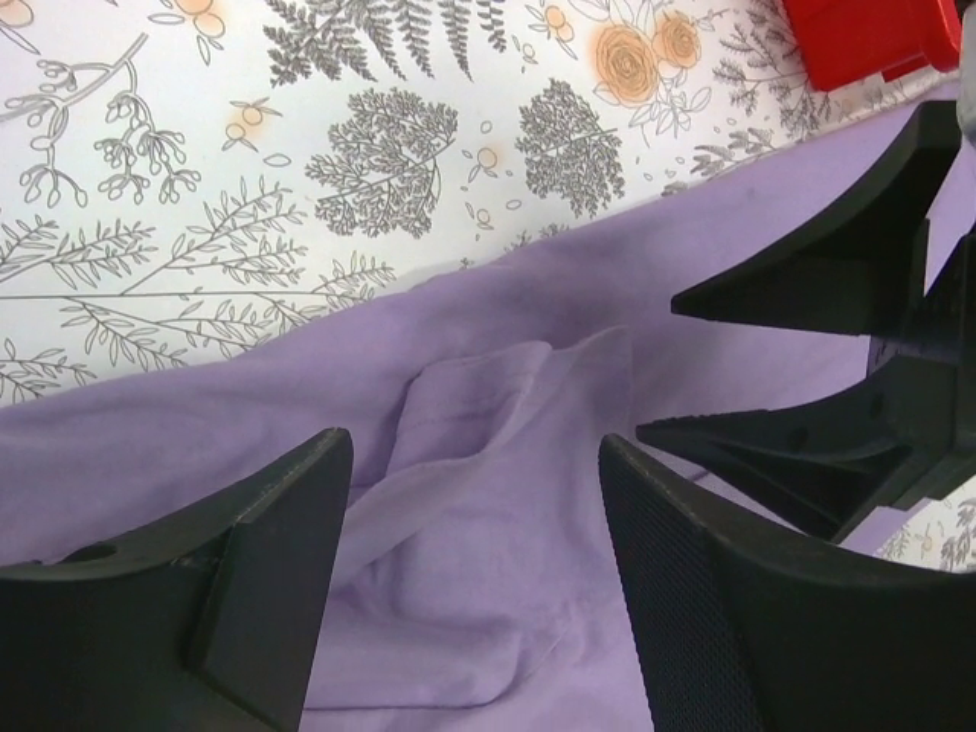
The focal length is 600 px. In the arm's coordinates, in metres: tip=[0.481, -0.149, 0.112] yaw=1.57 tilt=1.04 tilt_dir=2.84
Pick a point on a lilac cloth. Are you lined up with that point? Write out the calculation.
Lilac cloth: at (476, 616)
Spot straight below the gripper: (371, 436)
Error right in the picture ~ 0.041 m
Error up in the picture ~ -0.070 m
Picture right, in the arm's axes = (cos(yaw), sin(yaw)) = (cos(1.57), sin(1.57)) = (0.001, 1.000)
Picture up, in the arm's axes = (-sin(yaw), cos(yaw)) = (-1.000, 0.001)
Move = error right * picture right + error up * picture up = 0.041 * (0.001, 1.000) + (-0.070) * (-1.000, 0.001) = (0.070, 0.041) m
Goal = tip + move = (0.481, -0.149) + (0.070, 0.041) = (0.551, -0.108) m
Distance to move = sqrt(0.070**2 + 0.041**2) = 0.081 m
Lined up (within 0.02 m)? 0.081 >= 0.02, so no
